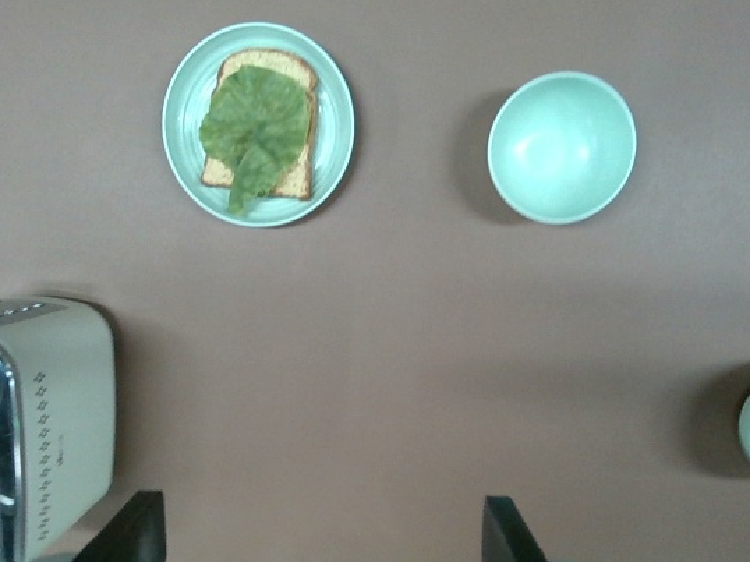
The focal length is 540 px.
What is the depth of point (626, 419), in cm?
59.5
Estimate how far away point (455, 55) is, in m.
0.543
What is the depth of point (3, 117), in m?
0.590
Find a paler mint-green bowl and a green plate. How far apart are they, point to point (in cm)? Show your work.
Paler mint-green bowl: at (563, 134), depth ≈ 53.6 cm
Green plate: at (191, 85), depth ≈ 55.5 cm
Offset across the image ≈ 38.1 cm
Depth offset = 55.5 - 53.6 = 1.9 cm
Straight-line distance = √(offset across the image² + depth offset²) = √(38.1² + 1.9²) = 38.1 cm
